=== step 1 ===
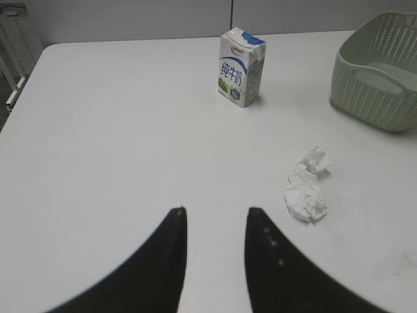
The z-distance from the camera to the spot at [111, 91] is 557 mm.
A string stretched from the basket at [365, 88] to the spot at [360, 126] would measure 70 mm.
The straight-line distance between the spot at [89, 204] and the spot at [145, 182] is 73 mm.
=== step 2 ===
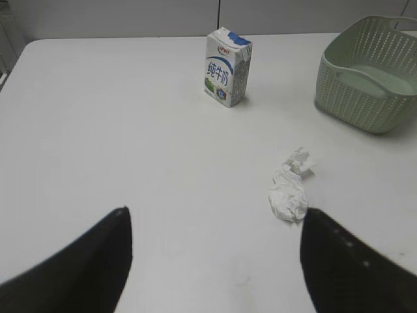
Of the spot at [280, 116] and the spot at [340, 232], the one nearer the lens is the spot at [340, 232].
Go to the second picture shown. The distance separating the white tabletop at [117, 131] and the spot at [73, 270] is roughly 423 mm.
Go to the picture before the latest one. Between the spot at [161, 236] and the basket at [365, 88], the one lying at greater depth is the basket at [365, 88].
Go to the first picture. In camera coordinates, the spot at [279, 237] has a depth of 94 mm.
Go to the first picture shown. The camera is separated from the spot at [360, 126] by 498 mm.
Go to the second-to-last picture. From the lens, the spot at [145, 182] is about 427 mm away.
